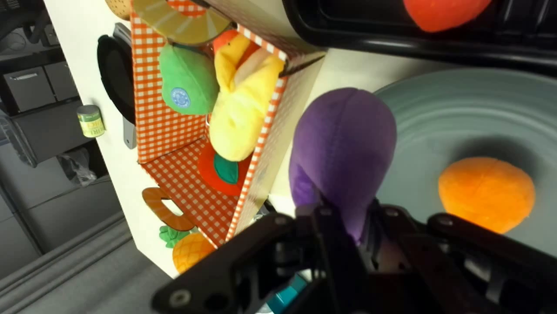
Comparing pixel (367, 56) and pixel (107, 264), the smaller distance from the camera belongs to pixel (367, 56).
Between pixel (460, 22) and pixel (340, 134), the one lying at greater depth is pixel (460, 22).
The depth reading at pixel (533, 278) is 9.4 cm.
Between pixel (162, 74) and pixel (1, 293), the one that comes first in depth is pixel (162, 74).
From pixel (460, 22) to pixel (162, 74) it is 26.2 cm.
